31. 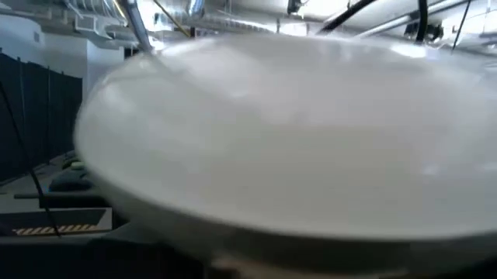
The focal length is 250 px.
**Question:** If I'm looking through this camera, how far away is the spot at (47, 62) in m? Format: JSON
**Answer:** {"result_m": 4.28}

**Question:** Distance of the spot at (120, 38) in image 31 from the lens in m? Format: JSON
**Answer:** {"result_m": 5.23}

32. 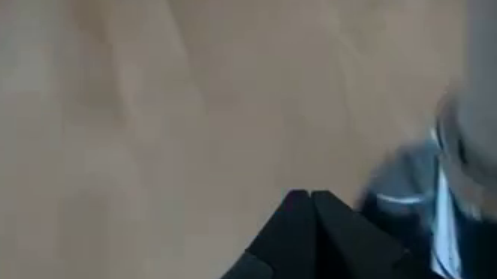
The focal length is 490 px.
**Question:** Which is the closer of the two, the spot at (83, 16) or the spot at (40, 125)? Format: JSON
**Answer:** {"result": "spot at (40, 125)"}

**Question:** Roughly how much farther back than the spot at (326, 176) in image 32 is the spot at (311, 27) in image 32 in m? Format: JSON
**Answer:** {"result_m": 0.06}

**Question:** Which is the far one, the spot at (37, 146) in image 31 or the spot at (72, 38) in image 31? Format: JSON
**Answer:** {"result": "spot at (72, 38) in image 31"}

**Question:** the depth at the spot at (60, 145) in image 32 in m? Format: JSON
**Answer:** {"result_m": 0.27}

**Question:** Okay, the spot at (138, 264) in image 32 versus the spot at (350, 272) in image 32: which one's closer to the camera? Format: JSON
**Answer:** {"result": "spot at (350, 272) in image 32"}

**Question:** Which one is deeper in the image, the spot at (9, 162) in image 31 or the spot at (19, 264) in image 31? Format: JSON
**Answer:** {"result": "spot at (9, 162) in image 31"}

